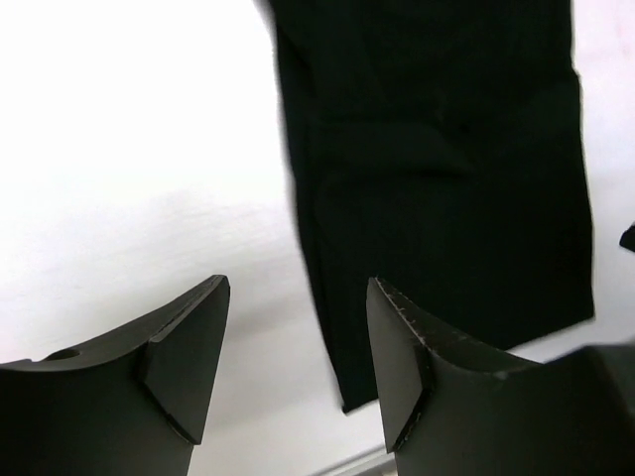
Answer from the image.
What is the depth value of pixel column 27, row 58? Use a full sentence.
Answer:
Measured from the camera, pixel column 27, row 58 is 218 mm away.
what depth is pixel column 26, row 210 at
Use a full sentence.
Answer:
Pixel column 26, row 210 lies at roughly 231 mm from the camera.
Please tell me the depth of pixel column 532, row 259 as seen from the camera. Use a full sentence.
Answer:
From the lens, pixel column 532, row 259 is about 338 mm away.
I wonder if pixel column 283, row 459 is further away from the camera than pixel column 232, row 28. Yes or no?
Answer:
yes
What's the distance from my viewpoint to pixel column 83, row 308? Use a full sentence.
Answer:
The distance between the lens and pixel column 83, row 308 is 250 mm.
Find the distance between pixel column 100, row 127 and the camera. Use a full sentence.
Answer:
Measured from the camera, pixel column 100, row 127 is 234 mm away.
